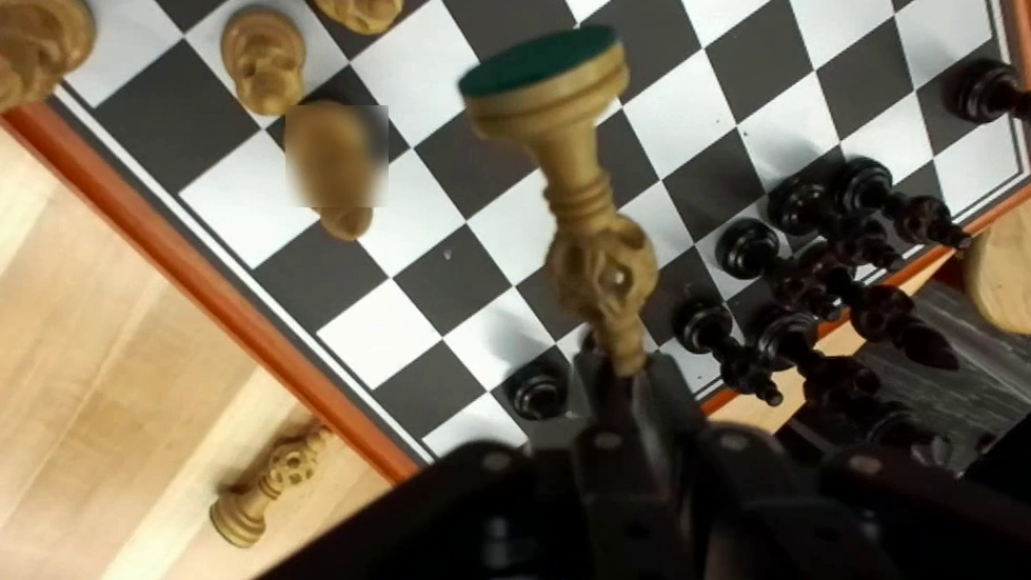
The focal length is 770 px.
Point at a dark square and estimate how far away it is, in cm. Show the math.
Location: (173, 115)
Endpoints: (132, 156), (220, 83)
Apparent span = sqrt((220 - 132)^2 + (156 - 83)^2) = 114 px
Actual span ≈ 4.1 cm
Depth = focal length * actual span / apparent span = 770 * 4.1 / 114 = 27.7 cm
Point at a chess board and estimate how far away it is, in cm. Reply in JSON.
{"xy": [799, 43], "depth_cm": 32.5}
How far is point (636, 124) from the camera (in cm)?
32.2
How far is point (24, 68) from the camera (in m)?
0.193
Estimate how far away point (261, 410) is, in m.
0.362
